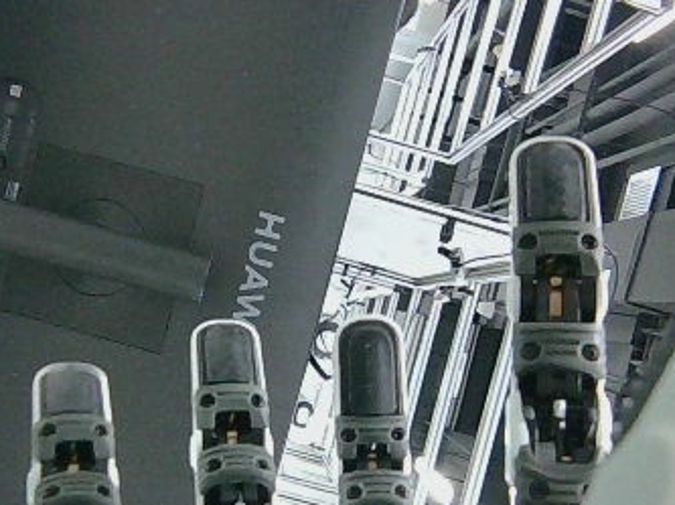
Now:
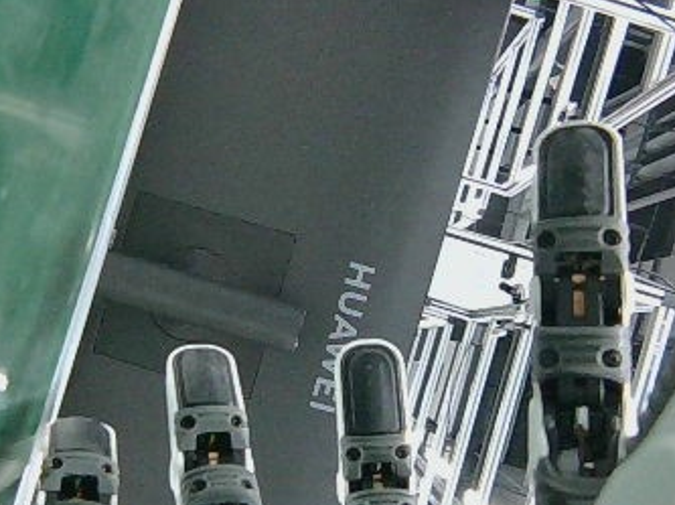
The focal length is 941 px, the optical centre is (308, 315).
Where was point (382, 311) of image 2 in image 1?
[293, 261]
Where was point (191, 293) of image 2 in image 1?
[91, 243]
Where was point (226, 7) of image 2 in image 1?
out of view
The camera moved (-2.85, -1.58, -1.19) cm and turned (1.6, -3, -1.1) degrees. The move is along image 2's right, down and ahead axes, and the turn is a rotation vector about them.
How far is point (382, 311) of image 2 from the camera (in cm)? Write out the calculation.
Match in image 1: (293, 261)
Lens distortion: small
Without the rotation = (293, 261) rotated by (-1.6, 3, 1.1) degrees = (343, 288)
Disparity in x = 343 - 382 = -39 px
Pixels from centre = 343 - 308 = 35 px
Depth = (focal length * move right - pixels from centre * move ahead) / disparity = (941 * (-2.85) - 35 * (-1.19)) / (-39) = (-2681.85 - (-41.65)) / (-39) = -2640.2 / (-39) = 67.7 cm
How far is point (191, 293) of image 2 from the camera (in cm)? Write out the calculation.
Match in image 1: (91, 243)
Lens distortion: small
Without the rotation = (91, 243) rotated by (-1.6, 3, 1.1) degrees = (144, 266)
Disparity in x = 144 - 191 = -47 px
Pixels from centre = 144 - 308 = -164 px
Depth = (focal length * move right - pixels from centre * move ahead) / disparity = (941 * (-2.85) - (-164) * (-1.19)) / (-47) = (-2681.85 - 195.16) / (-47) = -2877.01 / (-47) = 61.2 cm
